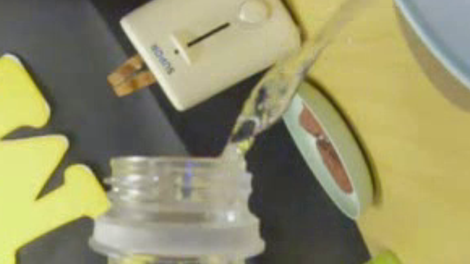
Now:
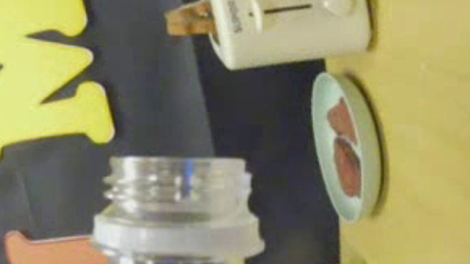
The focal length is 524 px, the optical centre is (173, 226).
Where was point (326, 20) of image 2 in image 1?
[249, 31]
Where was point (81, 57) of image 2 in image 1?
[58, 144]
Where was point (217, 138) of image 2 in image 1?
hidden
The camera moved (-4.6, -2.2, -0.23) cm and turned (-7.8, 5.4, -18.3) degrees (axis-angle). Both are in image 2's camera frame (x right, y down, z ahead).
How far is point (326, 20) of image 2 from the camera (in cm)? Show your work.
Match in image 1: (249, 31)
Lens distortion: too large to triangulate
Depth ≈ 45.8 cm
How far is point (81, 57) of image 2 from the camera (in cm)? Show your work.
Match in image 1: (58, 144)
Lens distortion: too large to triangulate
Depth ≈ 80.0 cm
